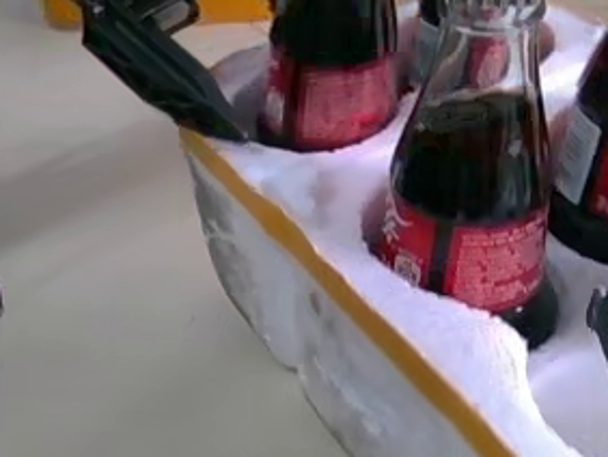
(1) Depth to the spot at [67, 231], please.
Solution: 43.3 cm
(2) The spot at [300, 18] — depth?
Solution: 30.7 cm
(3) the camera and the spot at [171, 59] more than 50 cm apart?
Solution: nope
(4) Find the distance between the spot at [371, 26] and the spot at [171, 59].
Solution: 7.3 cm
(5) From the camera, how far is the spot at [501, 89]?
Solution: 23.7 cm
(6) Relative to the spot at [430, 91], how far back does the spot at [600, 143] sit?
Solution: 3.8 cm
